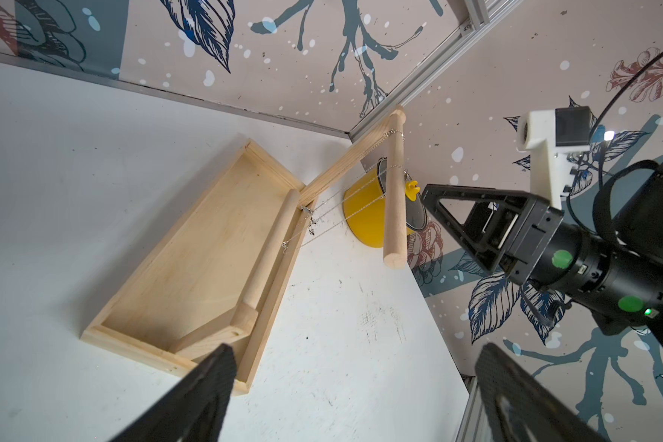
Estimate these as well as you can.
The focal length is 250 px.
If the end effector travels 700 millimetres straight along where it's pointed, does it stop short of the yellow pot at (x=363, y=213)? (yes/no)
No.
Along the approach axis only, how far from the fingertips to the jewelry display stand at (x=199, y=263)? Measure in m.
0.191 metres.
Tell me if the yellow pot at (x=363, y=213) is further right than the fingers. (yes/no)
Yes.
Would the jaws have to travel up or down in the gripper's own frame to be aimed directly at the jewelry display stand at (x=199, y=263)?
Down.
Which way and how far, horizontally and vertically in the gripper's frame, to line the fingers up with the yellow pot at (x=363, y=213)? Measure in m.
0.018 metres right, then 0.156 metres down.
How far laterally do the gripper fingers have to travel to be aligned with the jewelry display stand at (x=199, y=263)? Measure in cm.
19.3 centimetres left.
